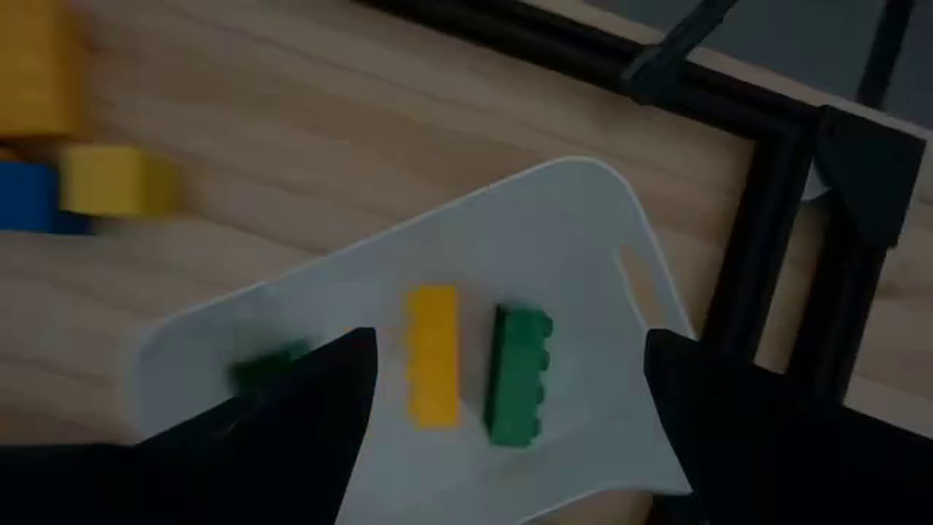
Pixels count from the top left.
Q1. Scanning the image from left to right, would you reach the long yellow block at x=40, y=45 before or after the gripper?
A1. Before.

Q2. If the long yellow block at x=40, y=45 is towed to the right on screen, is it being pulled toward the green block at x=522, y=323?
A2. Yes.

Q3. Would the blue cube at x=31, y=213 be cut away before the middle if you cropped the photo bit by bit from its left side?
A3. Yes.

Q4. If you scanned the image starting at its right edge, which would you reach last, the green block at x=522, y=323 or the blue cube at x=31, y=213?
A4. The blue cube.

